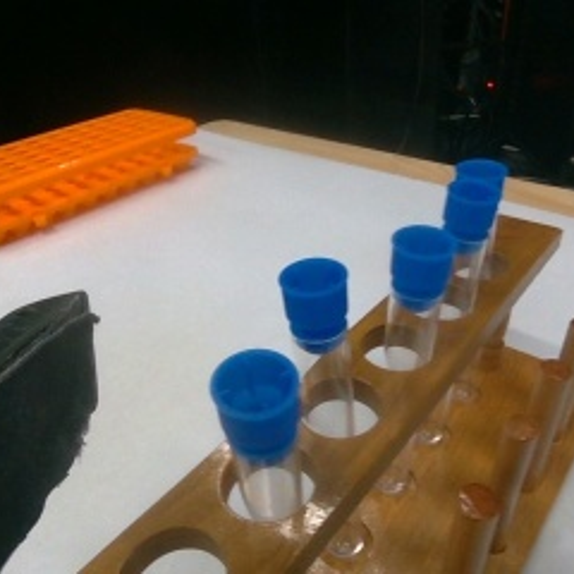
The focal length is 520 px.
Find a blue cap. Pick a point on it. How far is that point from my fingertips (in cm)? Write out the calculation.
Where the fingertips would meet: at (325, 316), depth ≈ 11.2 cm
Blue cap: at (254, 381), depth ≈ 10.1 cm
Ahead = object depth − fingertip depth = 10.1 − 11.2 = -1.1 cm
Right of the fingertips ≈ -1.4 cm
Down from the fingertips ≈ 1.2 cm
Total distance = √(ahead² + right² + down²) = √((-1.1)² + (-1.4)² + 1.2²) = 2.1 cm
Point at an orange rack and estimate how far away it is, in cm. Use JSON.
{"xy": [17, 185], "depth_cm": 42.8}
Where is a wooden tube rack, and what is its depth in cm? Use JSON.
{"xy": [190, 520], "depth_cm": 11.5}
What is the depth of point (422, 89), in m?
1.522
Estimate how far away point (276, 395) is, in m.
0.101
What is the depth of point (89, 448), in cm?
24.5
